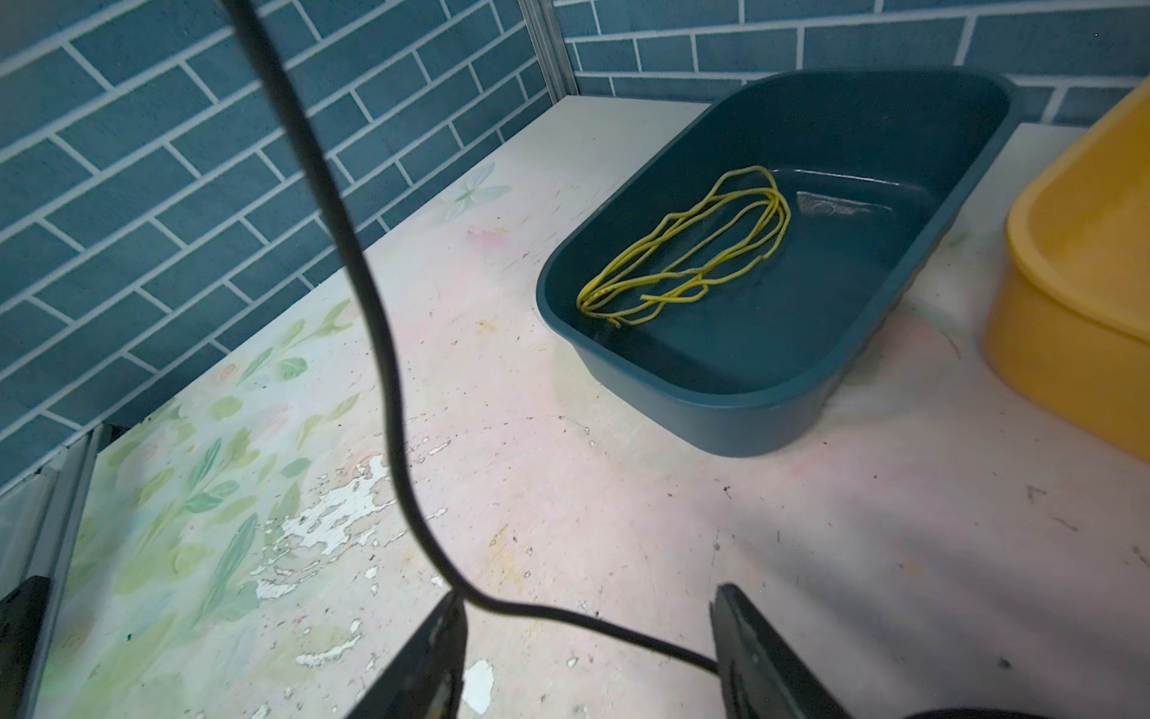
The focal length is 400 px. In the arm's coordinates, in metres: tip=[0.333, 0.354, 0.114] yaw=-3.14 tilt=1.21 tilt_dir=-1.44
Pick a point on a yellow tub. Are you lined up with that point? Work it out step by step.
Yellow tub: pixel (1058, 361)
Spot straight below the gripper: (657, 673)
Gap right in the image ≈ 0.165 m
Gap up in the image ≈ 0.078 m
Image right, in the arm's axes = (cos(yaw), sin(yaw)) = (cos(-3.14), sin(-3.14)) = (-1.000, -0.002)
Image up, in the arm's axes = (-sin(yaw), cos(yaw)) = (0.002, -1.000)
Move = gap right × image right + gap up × image up = 0.165 × (-1.000, -0.002) + 0.078 × (0.002, -1.000) = (-0.165, -0.078) m
New position = tip + move = (0.333, 0.354) + (-0.165, -0.078) = (0.168, 0.276) m
Distance to move = √((-0.165)² + (-0.078)²) = 0.183 m
Lined up (within 0.02 m)? 0.183 ≥ 0.02, so no
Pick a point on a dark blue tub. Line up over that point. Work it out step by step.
Dark blue tub: pixel (746, 423)
Spot straight below the gripper: (657, 673)
Gap right in the image ≈ 0.053 m
Gap up in the image ≈ 0.068 m
Image right, in the arm's axes = (cos(yaw), sin(yaw)) = (cos(-3.14), sin(-3.14)) = (-1.000, -0.002)
Image up, in the arm's axes = (-sin(yaw), cos(yaw)) = (0.002, -1.000)
Move = gap right × image right + gap up × image up = 0.053 × (-1.000, -0.002) + 0.068 × (0.002, -1.000) = (-0.053, -0.068) m
New position = tip + move = (0.333, 0.354) + (-0.053, -0.068) = (0.280, 0.286) m
Distance to move = √((-0.053)² + (-0.068)²) = 0.086 m
Lined up before moving (within 0.02 m)? 0.086 ≥ 0.02, so no
